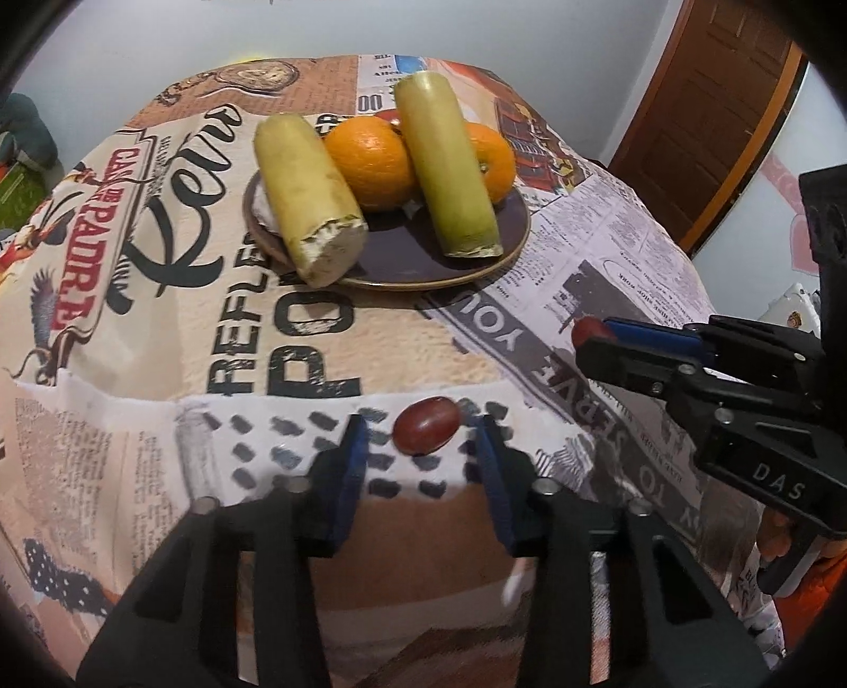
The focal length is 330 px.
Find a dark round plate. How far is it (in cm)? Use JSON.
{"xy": [401, 256], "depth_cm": 17.8}
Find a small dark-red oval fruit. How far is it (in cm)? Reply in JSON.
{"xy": [424, 426], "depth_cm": 11.8}
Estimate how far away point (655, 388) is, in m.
0.094
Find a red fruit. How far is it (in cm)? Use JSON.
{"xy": [589, 326], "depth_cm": 13.0}
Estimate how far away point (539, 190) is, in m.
0.261
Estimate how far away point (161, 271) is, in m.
0.145
